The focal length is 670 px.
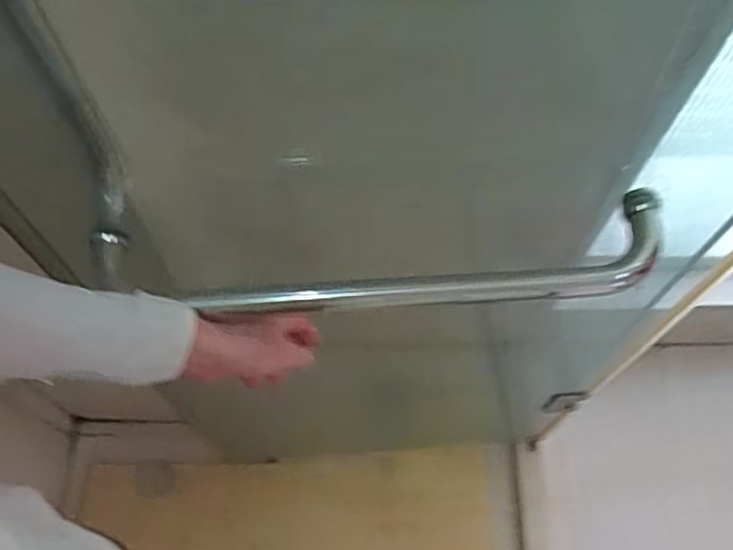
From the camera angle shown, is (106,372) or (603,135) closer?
(106,372)

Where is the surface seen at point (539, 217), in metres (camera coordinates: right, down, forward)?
(0.231, -0.074, 0.910)

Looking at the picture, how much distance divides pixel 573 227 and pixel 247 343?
573 millimetres

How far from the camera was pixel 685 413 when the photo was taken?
1.26 m

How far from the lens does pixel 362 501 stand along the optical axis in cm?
120.6

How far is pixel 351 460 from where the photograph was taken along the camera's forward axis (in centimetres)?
123.4

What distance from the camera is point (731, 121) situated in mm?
838

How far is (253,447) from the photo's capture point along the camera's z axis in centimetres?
124.0

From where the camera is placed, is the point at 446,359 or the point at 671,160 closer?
the point at 671,160

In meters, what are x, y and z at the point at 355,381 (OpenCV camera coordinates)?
(-0.021, 0.204, 1.263)

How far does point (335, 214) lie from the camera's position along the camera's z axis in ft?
3.18

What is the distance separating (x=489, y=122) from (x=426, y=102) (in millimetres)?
80

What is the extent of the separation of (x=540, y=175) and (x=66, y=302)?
2.031ft

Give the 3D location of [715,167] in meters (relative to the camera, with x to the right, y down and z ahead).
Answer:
(0.460, -0.139, 0.902)

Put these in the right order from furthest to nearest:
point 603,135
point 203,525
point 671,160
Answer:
point 203,525, point 671,160, point 603,135

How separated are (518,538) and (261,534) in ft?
1.52

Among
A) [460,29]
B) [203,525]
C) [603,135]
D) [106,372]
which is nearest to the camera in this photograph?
[106,372]

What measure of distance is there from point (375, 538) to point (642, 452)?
535 mm

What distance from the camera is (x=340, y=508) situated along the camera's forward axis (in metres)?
1.20

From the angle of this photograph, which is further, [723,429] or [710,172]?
[723,429]

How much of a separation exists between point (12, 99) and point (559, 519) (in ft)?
3.85

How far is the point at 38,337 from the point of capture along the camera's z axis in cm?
41.8

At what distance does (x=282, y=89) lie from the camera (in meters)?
0.71
